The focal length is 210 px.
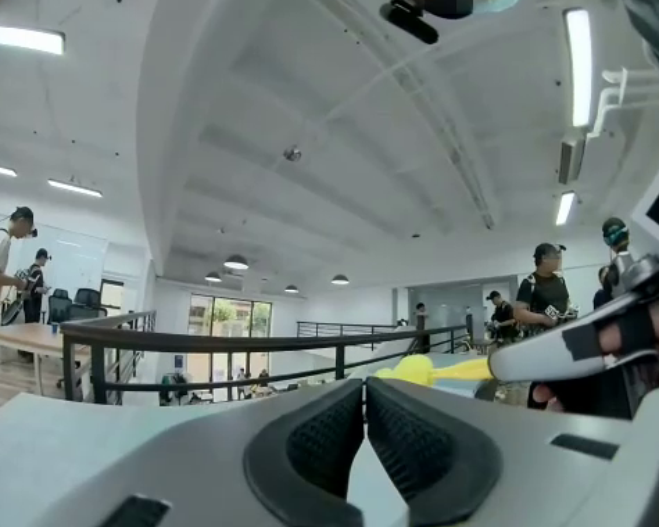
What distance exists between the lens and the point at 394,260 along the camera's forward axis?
589.7cm

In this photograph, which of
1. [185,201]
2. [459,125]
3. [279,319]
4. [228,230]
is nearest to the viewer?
[459,125]

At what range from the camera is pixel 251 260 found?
6814mm

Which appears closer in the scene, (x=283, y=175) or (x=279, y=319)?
(x=283, y=175)

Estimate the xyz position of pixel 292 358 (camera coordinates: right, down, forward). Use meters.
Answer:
(-1.380, 3.299, 6.904)

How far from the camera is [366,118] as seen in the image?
244.0 centimetres

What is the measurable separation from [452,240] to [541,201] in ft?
7.77

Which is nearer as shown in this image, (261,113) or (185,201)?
(261,113)

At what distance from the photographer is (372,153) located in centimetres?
303.3

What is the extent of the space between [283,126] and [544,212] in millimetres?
5607

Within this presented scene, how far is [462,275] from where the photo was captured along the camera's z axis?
15.110 ft

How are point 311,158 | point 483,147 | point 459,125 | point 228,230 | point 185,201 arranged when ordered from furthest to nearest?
point 228,230 > point 185,201 > point 311,158 > point 483,147 > point 459,125

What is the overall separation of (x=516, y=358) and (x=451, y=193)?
176.50 inches

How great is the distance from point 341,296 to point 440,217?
3735 millimetres

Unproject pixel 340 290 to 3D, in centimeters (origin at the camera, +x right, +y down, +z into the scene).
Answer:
(34.2, 85.9, 659.6)

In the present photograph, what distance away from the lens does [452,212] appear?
4.30 meters

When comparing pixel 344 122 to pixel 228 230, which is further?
pixel 228 230

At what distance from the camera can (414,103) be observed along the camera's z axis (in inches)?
72.01

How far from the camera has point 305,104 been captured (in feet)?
7.52

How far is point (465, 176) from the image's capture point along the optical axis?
2.84 m

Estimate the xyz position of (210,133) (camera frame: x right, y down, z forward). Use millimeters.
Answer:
(-1844, -1958, 2766)

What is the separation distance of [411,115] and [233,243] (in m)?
5.63

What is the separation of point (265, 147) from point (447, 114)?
2622mm
